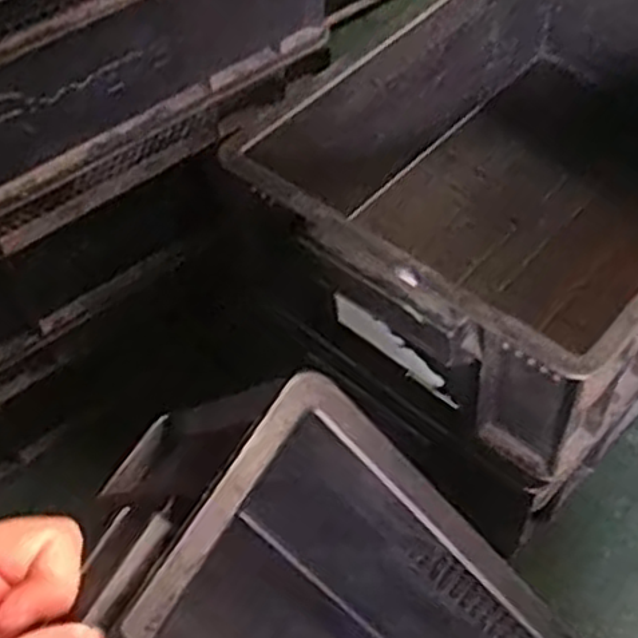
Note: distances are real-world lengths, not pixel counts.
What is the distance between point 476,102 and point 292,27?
183 millimetres

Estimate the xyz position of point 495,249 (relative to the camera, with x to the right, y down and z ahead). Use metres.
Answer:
(0.119, -0.046, 0.596)

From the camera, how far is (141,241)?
579 mm

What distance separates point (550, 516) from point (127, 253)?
0.326 m

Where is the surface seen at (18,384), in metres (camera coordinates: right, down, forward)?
(-0.191, 0.042, 0.574)

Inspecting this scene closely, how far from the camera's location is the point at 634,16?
624mm

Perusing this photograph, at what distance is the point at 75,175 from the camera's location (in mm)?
505

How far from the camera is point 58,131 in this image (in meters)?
0.484

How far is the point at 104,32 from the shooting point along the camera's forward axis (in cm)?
46.8

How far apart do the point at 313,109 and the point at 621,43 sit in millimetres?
246

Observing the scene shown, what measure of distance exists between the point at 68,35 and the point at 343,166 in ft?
0.615

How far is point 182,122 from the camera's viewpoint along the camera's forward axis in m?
0.534

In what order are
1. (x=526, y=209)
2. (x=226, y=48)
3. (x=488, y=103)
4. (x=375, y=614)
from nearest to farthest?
(x=375, y=614), (x=226, y=48), (x=526, y=209), (x=488, y=103)

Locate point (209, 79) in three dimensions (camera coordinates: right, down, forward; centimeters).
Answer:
(-6.3, -13.7, 52.8)

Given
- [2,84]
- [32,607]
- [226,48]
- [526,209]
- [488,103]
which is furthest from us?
[488,103]

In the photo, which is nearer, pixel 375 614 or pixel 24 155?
pixel 375 614

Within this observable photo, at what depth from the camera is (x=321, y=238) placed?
472 millimetres

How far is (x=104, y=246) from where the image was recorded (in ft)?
1.872

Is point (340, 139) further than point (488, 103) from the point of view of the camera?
No

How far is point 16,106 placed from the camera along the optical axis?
0.460m

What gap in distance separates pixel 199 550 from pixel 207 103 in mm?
333

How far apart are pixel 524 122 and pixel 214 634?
0.439 meters
